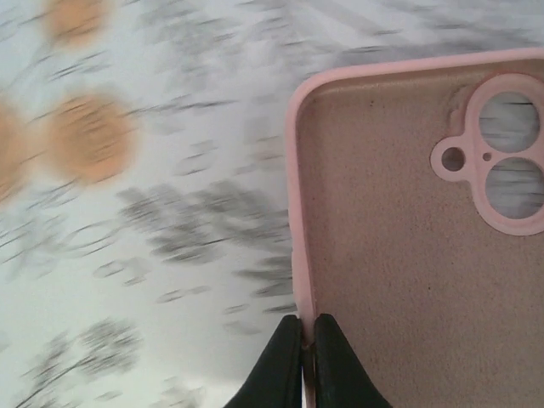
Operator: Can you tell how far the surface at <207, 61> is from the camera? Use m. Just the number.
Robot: 0.11
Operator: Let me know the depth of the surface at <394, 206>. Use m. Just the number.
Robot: 0.10
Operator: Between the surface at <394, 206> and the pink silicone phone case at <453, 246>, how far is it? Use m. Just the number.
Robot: 0.02
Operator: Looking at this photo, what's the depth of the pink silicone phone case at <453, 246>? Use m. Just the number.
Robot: 0.10
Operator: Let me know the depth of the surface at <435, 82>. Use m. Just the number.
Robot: 0.10
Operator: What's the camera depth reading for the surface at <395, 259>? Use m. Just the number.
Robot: 0.10
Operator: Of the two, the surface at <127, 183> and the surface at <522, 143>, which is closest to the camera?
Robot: surface at <522, 143>
